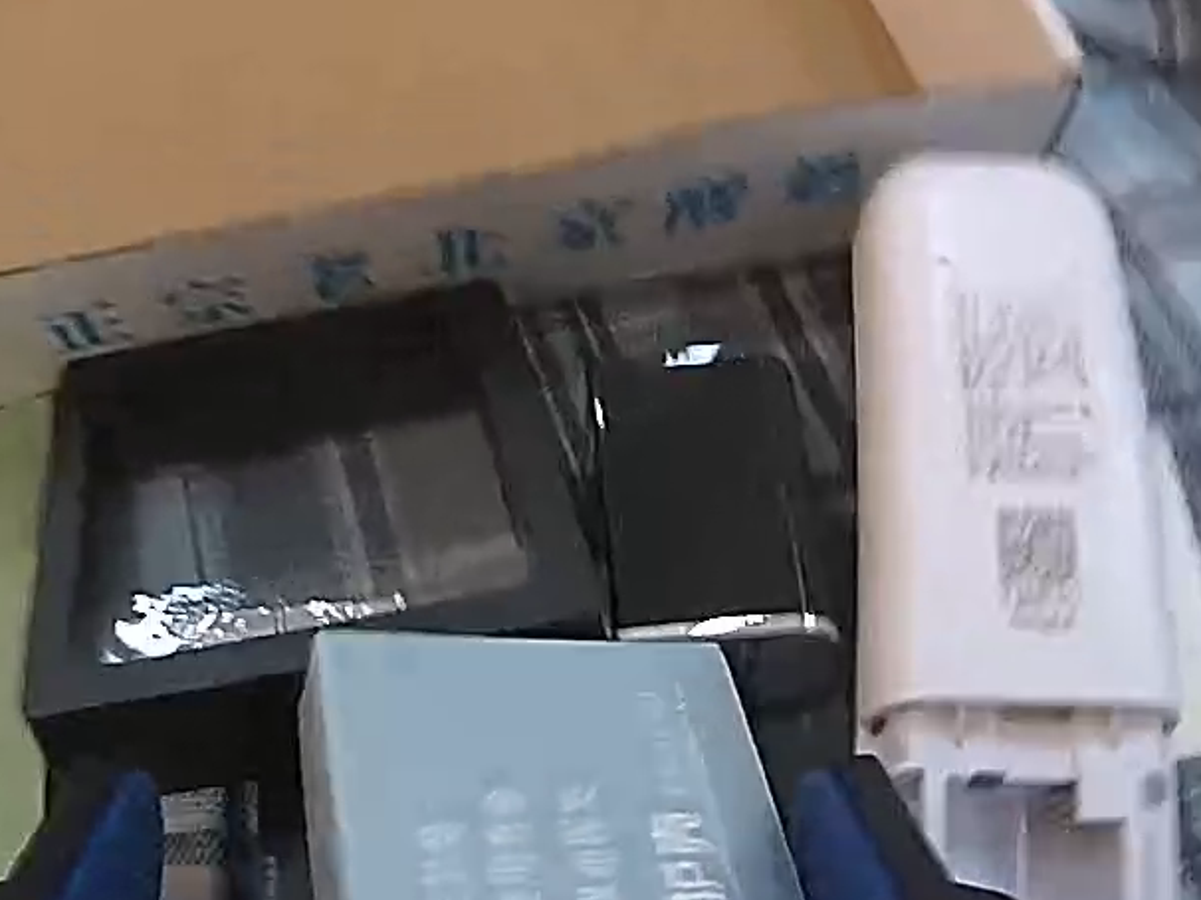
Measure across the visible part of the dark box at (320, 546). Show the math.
Physical size ≈ 6.9 cm
Endpoints: (32, 606), (575, 494)
Size in the image = √((575 - 32)² + (606 - 494)²) = 554 px
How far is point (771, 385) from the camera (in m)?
0.159
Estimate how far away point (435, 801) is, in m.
0.108
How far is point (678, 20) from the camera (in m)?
0.224
